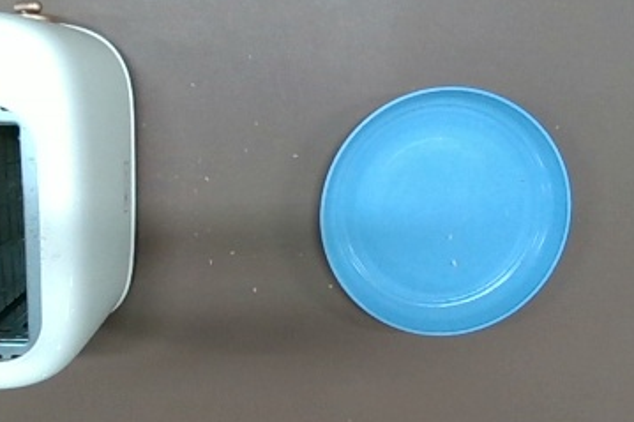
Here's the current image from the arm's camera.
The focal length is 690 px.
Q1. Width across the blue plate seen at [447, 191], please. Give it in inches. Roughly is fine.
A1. 8 in

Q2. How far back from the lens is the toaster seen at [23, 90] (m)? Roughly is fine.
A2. 0.38 m

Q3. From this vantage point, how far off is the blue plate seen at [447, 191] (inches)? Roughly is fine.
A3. 22 in

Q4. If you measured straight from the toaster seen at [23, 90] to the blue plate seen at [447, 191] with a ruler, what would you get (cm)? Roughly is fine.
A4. 33 cm

